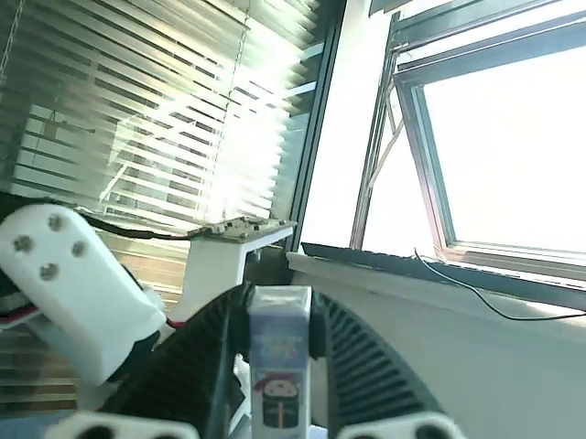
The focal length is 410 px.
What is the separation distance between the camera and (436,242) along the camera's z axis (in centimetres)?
100.0

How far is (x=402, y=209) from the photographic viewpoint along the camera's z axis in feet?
3.300

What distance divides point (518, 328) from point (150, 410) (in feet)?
1.444

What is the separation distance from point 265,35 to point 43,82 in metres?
0.388

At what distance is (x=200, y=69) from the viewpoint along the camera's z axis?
2.332 ft

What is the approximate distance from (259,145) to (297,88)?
5.87 inches

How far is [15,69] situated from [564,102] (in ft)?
2.852

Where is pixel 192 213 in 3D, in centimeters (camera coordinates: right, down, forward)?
(-19.3, -1.1, 71.4)

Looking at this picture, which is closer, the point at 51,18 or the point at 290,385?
the point at 290,385

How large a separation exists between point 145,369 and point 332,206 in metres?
0.810

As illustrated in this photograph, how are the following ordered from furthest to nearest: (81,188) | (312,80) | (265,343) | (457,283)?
(312,80), (81,188), (457,283), (265,343)

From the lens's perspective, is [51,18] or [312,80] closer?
[51,18]

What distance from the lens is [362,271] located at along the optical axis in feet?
1.929

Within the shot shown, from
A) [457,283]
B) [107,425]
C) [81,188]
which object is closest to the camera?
[107,425]

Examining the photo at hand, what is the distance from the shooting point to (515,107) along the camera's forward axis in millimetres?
811

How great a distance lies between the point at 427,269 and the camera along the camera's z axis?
51.0 centimetres

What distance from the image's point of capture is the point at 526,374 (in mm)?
451

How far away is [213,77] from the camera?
0.726 meters

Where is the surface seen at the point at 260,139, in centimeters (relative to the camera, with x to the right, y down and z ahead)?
(-8.4, -15.4, 79.0)

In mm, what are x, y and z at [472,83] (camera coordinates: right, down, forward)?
(354, -288, 875)

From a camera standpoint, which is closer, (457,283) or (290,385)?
(290,385)

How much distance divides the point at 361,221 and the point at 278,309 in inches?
32.76

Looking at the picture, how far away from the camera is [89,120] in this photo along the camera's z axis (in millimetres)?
609
